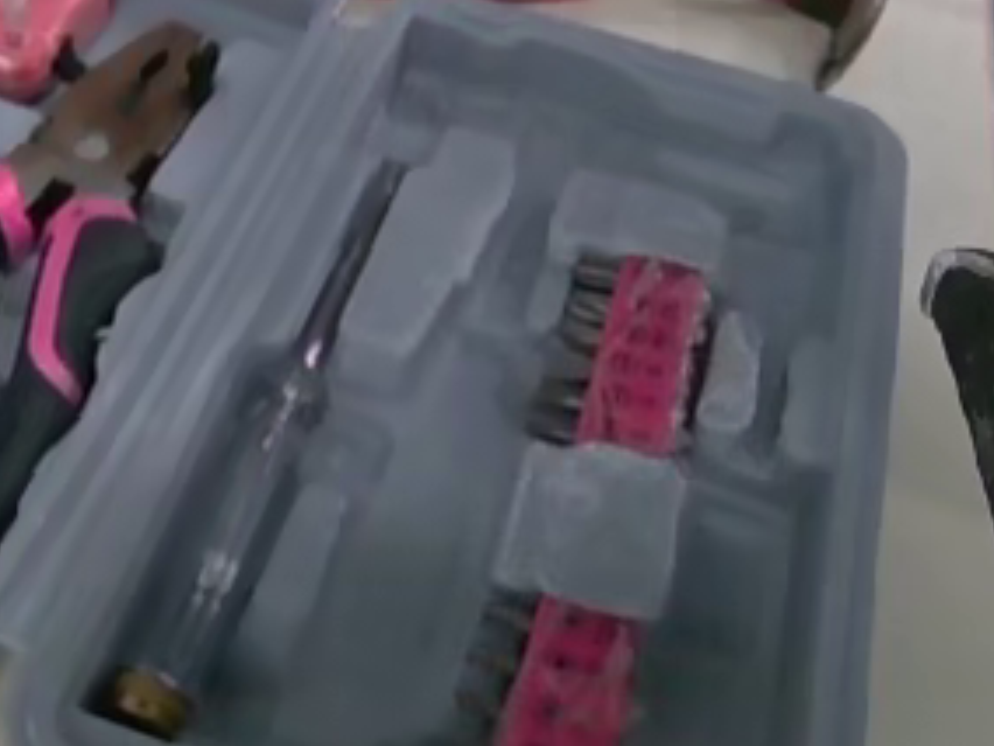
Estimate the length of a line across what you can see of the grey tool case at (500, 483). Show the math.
Real span ~ 13.5 cm
Edge pixels: (82, 423), (876, 537)
Span in the image = sqrt((876 - 82)**2 + (537 - 423)**2) = 802 px
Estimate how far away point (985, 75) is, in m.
0.34
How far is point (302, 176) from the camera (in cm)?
27.3
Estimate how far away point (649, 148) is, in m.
0.30
